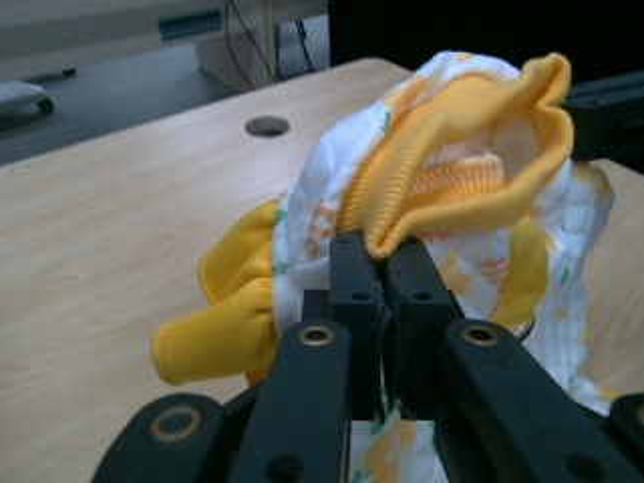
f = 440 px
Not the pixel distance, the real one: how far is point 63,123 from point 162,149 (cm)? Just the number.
143.9

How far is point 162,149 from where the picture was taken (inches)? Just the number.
17.6

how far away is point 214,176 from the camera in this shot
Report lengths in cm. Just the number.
41.5

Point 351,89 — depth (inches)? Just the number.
22.2

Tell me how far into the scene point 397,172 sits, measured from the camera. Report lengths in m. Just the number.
0.102

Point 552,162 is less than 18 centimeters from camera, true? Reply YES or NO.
YES

